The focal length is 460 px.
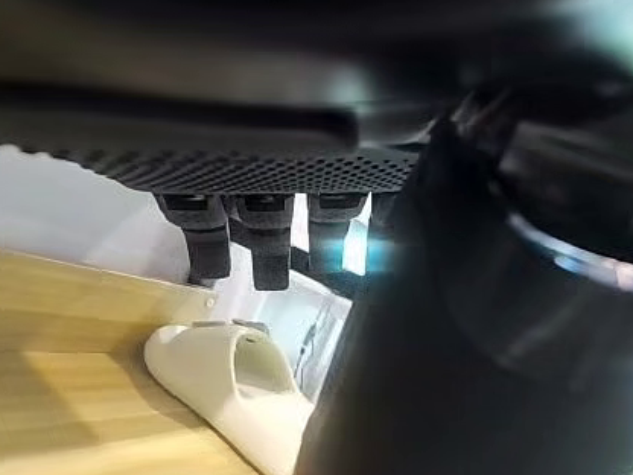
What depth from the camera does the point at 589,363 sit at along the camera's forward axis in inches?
2.53

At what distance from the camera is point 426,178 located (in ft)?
0.221

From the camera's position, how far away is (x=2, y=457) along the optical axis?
330 mm

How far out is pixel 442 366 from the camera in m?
0.071

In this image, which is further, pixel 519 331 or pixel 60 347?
pixel 60 347

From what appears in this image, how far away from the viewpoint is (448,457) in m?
0.073

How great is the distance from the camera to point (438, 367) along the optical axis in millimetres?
71

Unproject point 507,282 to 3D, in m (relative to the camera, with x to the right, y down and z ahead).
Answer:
(0.027, 0.006, 0.064)

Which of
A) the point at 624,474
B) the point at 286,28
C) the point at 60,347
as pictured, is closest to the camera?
the point at 286,28

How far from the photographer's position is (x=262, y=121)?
0.062 m

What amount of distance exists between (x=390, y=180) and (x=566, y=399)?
4.8 cm

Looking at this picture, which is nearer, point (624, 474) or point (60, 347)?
point (624, 474)

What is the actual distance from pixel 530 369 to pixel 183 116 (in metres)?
0.060

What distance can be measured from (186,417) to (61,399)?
0.126m

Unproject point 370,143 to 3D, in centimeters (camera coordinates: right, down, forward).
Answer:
(0.8, -1.4, 6.7)

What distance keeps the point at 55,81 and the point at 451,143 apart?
2.05 inches

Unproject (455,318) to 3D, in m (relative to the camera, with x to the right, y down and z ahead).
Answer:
(0.021, 0.012, 0.068)

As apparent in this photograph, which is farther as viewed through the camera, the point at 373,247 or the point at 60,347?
the point at 60,347

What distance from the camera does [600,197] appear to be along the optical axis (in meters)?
0.063

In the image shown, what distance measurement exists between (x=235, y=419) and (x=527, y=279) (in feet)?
1.578

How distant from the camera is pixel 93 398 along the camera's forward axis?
1.438ft

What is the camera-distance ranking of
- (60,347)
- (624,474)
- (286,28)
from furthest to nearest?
(60,347)
(624,474)
(286,28)

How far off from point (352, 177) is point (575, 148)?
4.0 centimetres
